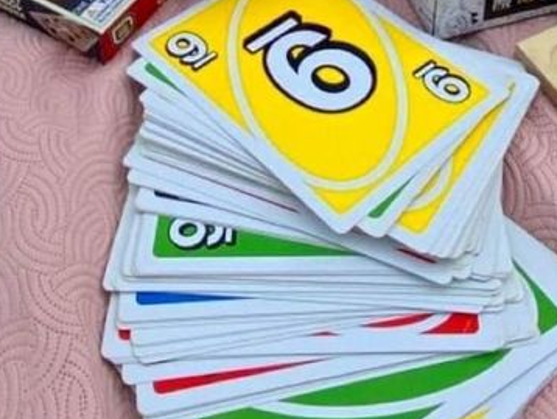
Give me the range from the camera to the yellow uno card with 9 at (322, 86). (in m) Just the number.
1.52
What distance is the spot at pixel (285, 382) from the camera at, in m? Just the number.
1.37
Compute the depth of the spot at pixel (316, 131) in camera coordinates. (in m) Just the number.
1.48
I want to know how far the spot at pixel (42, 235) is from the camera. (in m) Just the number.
1.48
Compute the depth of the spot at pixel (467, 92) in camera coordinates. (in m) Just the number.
1.53
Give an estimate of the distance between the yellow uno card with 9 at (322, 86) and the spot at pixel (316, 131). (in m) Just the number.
0.06
